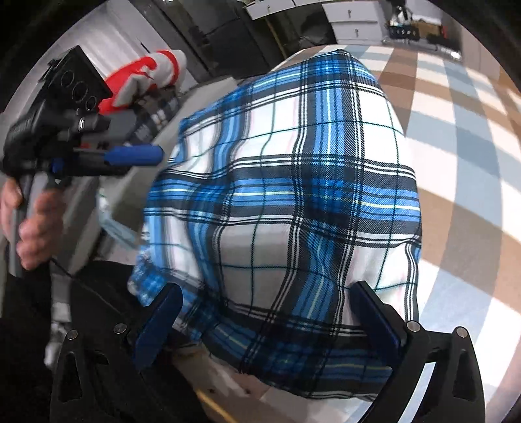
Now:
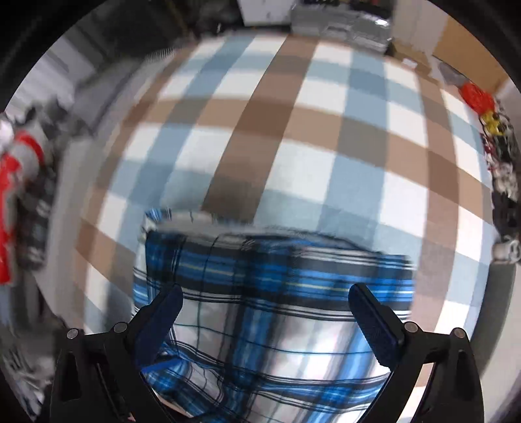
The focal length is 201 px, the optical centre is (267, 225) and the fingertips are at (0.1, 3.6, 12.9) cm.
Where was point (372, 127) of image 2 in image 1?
[479, 137]
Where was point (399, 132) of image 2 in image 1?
[502, 148]
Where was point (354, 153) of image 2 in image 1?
[472, 159]
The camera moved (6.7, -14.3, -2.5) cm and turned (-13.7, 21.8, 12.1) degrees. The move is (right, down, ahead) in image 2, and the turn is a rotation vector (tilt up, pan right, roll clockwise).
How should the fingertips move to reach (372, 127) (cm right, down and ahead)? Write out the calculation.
In image 1: (479, 137)
Lens distortion: too large to triangulate
Depth by eye ≈ 20.9 cm
Right of the camera ≈ 13.5 cm
Down from the camera ≈ -12.5 cm
Offset = (right, down, depth) - fingertips = (13.5, -12.5, 20.9) - (0.1, 3.6, 12.9) = (13.4, -16.1, 8.0) cm
Would closing now pinch that exact spot? no
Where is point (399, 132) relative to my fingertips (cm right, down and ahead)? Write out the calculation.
In image 1: (502, 148)
Lens distortion: too large to triangulate
Depth by eye ≈ 20.3 cm
Right of the camera ≈ 17.5 cm
Down from the camera ≈ -12.3 cm
Offset = (right, down, depth) - fingertips = (17.5, -12.3, 20.3) - (0.1, 3.6, 12.9) = (17.4, -15.9, 7.4) cm
Would closing now pinch that exact spot? no
